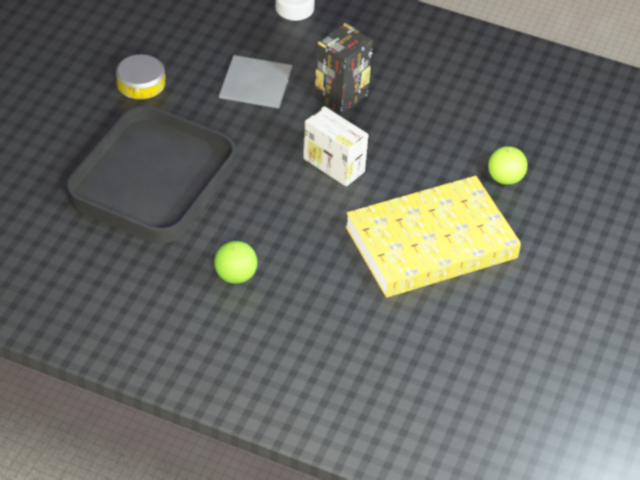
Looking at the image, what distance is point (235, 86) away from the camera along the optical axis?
2.88 m

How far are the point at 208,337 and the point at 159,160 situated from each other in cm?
38.8

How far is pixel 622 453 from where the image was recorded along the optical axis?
239.8 centimetres

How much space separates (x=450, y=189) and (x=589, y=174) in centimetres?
26.0

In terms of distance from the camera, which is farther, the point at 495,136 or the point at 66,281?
the point at 495,136

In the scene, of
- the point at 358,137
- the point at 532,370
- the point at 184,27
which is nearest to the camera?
the point at 532,370

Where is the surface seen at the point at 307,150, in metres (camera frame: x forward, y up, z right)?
(2.753, 0.151, -0.021)

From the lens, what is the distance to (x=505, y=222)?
2649 millimetres

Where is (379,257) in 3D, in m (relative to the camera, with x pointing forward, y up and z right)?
(2.587, -0.028, 0.095)

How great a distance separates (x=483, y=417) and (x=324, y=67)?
2.352ft

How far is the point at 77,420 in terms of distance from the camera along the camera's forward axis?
11.456ft

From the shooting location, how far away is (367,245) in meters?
2.60

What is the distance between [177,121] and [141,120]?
0.07 m

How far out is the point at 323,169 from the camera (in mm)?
2752

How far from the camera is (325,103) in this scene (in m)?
2.86

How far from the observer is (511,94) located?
2904 millimetres

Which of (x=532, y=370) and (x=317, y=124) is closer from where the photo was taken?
(x=532, y=370)
